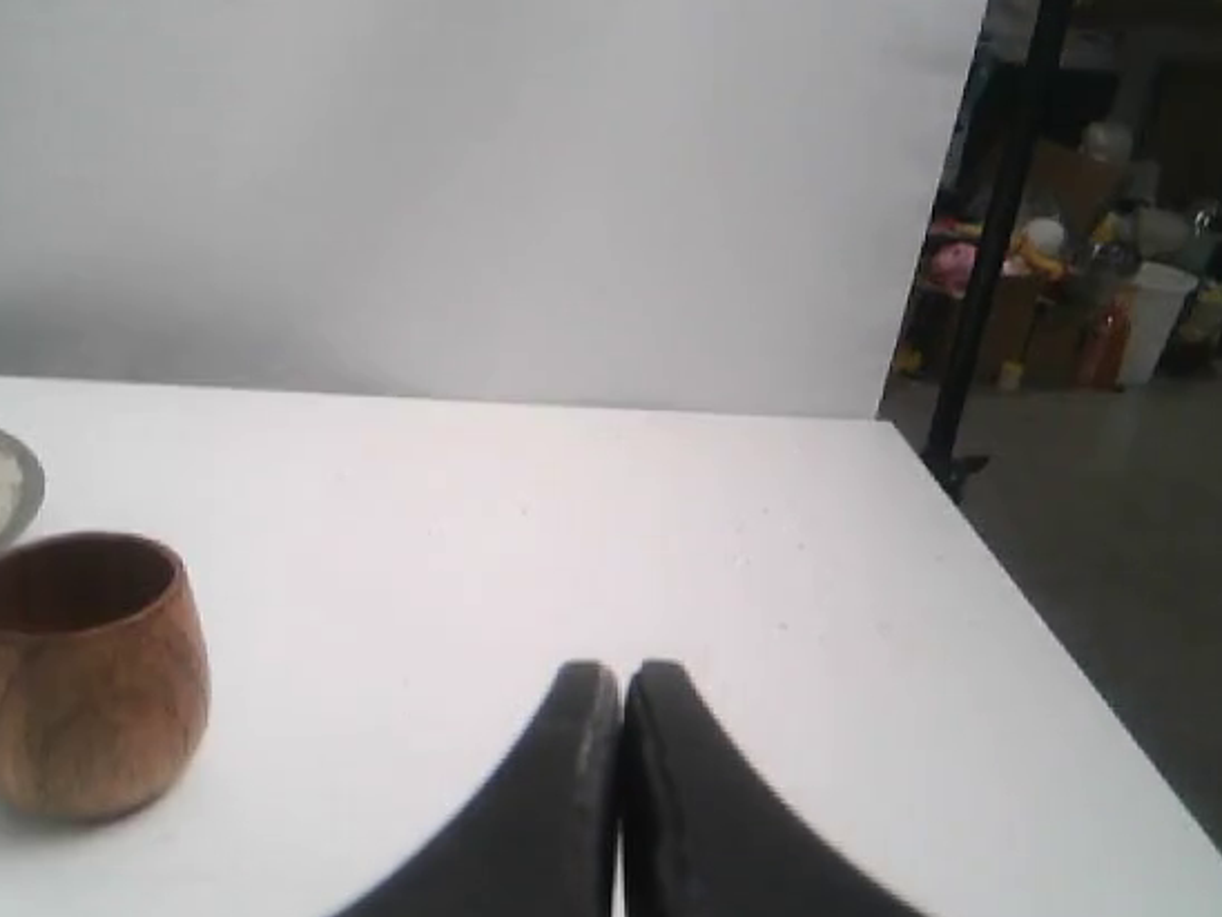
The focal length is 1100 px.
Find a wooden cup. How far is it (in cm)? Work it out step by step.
Location: (83, 672)
Opposite edges: (81, 532), (81, 822)
Size in the image = 822 - 532 = 290 px
True size: about 9.4 cm
Depth = focal length * true size / size in the image = 1100 * 9.4 / 290 = 35.7 cm
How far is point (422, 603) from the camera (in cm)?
49.5
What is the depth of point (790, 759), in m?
0.42
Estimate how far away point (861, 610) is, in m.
0.53
